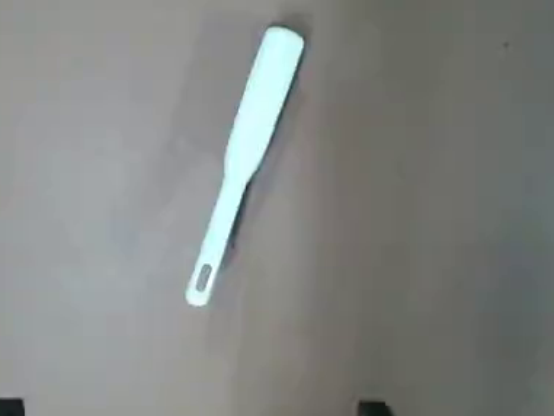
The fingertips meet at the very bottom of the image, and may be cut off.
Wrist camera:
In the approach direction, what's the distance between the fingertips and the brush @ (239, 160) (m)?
0.405 metres.
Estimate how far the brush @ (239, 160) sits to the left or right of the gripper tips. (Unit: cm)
1.5 centimetres right.
